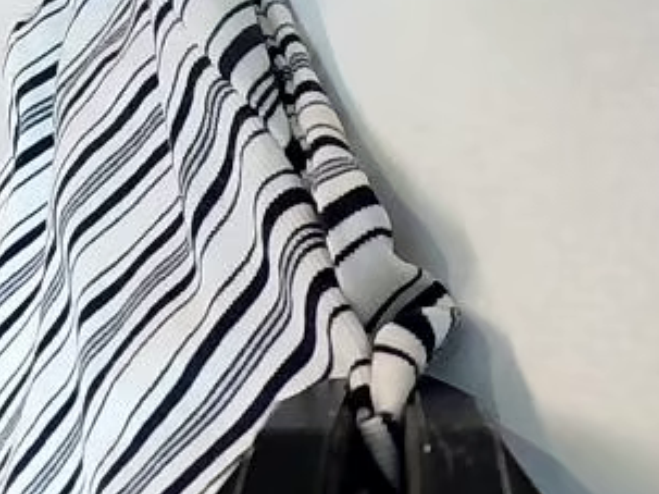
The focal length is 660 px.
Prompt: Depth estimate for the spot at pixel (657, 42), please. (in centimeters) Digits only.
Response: 9.3

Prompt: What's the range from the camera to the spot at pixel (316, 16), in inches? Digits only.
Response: 6.0

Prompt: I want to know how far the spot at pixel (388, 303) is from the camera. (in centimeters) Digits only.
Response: 10.2

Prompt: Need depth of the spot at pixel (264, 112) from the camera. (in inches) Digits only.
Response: 5.5

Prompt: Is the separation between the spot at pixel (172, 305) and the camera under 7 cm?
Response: no

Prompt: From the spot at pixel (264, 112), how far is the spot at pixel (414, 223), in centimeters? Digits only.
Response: 4.3

